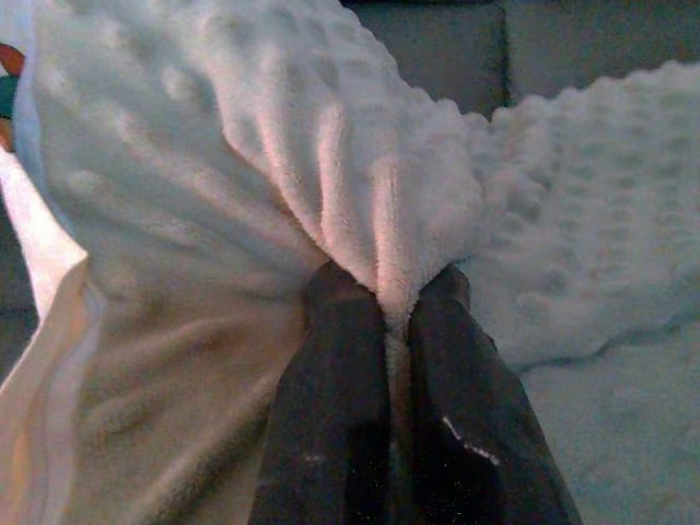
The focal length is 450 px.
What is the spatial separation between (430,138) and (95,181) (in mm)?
85

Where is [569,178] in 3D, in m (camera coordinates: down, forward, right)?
(-0.027, 0.142, 0.068)

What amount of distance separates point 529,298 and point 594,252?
0.095ft

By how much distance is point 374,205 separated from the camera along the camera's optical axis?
91mm

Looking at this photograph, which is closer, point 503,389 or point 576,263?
point 503,389

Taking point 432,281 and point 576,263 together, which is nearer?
point 432,281

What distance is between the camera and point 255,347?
92 millimetres

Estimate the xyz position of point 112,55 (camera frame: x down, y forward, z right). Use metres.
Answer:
(-0.048, 0.102, -0.056)

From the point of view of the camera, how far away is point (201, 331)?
0.296ft

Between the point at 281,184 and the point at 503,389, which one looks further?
the point at 281,184

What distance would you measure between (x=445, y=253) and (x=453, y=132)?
52 millimetres

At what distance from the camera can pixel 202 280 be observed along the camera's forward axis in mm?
95

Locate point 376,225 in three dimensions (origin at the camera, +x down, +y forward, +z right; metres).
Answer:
(-0.008, 0.088, 0.004)

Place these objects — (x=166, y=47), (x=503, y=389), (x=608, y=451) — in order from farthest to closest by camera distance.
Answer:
(x=166, y=47)
(x=608, y=451)
(x=503, y=389)

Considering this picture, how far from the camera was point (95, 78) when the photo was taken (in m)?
0.100

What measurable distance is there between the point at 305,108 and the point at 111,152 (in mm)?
43

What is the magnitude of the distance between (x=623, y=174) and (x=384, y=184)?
0.318ft

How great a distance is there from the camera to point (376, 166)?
0.095 m

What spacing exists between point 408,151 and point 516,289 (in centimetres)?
4.2

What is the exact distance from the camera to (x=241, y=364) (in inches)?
3.49

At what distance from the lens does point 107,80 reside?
0.328 feet

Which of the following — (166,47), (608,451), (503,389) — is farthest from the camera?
(166,47)

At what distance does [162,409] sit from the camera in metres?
0.080
